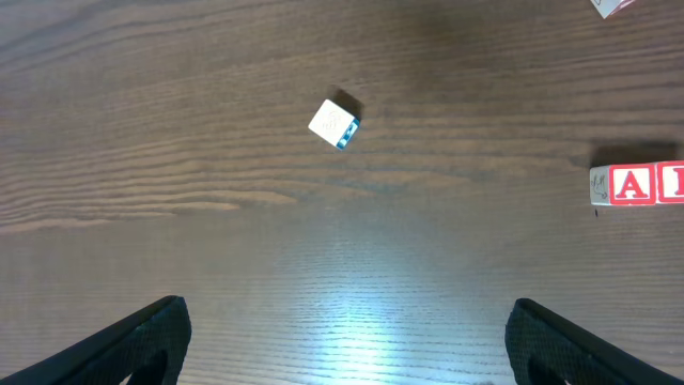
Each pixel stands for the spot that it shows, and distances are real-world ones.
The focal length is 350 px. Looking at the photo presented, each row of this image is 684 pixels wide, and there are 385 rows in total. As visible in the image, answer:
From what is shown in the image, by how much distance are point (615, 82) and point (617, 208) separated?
0.101m

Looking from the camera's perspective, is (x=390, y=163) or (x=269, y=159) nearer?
(x=390, y=163)

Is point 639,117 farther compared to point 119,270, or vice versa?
point 119,270

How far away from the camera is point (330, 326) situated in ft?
1.078

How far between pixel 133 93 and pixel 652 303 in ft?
1.723

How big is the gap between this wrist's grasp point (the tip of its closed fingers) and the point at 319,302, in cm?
24.7

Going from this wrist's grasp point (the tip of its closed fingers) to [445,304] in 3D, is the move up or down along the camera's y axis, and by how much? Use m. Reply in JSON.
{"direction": "down", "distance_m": 0.064}

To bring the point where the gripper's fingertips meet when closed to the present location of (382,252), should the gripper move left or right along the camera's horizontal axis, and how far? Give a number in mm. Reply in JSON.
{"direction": "right", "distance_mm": 35}

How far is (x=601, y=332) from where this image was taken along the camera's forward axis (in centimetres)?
28.0

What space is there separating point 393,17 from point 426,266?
0.228 metres

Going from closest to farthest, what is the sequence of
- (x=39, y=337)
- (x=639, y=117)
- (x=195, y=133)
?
(x=639, y=117), (x=195, y=133), (x=39, y=337)

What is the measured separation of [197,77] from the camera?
1.181ft

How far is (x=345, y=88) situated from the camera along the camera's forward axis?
32.6cm

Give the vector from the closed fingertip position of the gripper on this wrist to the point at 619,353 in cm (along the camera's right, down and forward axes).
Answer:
(5.2, -0.4, -3.1)

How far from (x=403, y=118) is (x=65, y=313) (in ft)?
1.430

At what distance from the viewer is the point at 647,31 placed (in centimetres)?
27.4

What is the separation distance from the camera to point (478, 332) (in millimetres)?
300

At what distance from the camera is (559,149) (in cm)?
28.7

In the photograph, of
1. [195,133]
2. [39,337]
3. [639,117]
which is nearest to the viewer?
[639,117]

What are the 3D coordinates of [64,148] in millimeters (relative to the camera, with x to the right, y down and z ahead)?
(-324, -52, 397)

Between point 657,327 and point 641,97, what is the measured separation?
0.599 ft

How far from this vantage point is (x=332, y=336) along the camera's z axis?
328 mm

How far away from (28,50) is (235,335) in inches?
16.30

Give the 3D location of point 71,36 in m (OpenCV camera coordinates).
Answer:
(-0.315, -0.180, 0.395)

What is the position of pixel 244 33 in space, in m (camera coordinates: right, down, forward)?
(-0.101, -0.161, 0.349)

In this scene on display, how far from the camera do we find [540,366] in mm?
80

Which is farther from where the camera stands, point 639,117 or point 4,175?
point 4,175
